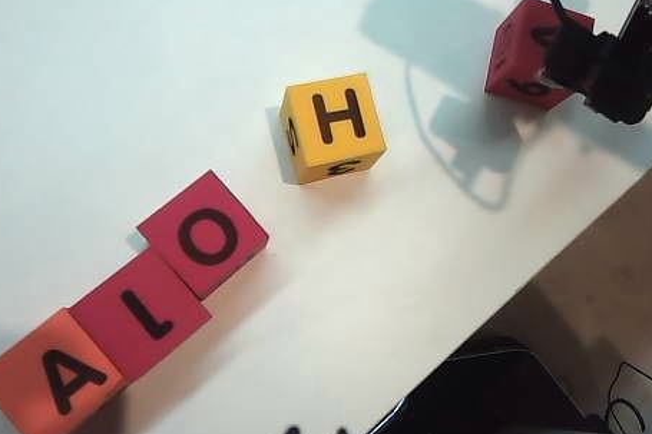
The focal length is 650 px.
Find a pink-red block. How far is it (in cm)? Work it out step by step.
Position in the image: (204, 234)
Edge pixels: (173, 199), (236, 270)
Size in the image = sqrt((236 - 173)^2 + (270 - 199)^2) = 95 px
Actual size: about 5.2 cm
Depth = focal length * actual size / size in the image = 650 * 5.2 / 95 = 35.6 cm
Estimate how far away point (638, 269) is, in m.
1.33
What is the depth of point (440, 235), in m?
0.44
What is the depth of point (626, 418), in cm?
126.4
